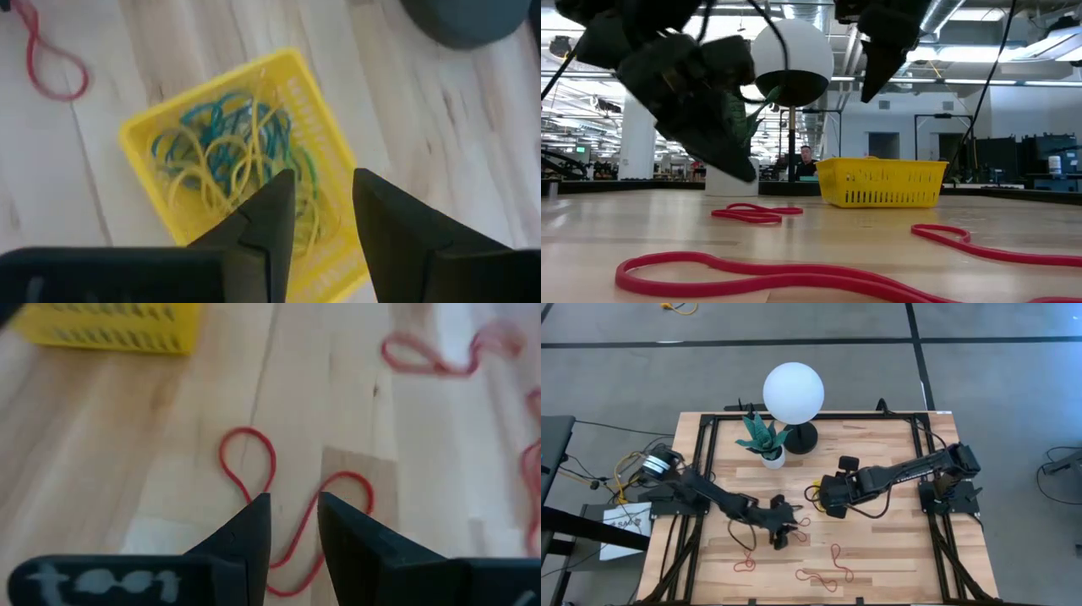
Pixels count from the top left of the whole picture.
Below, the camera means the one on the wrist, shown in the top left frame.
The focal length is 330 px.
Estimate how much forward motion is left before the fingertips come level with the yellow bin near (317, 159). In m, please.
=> 0.122 m
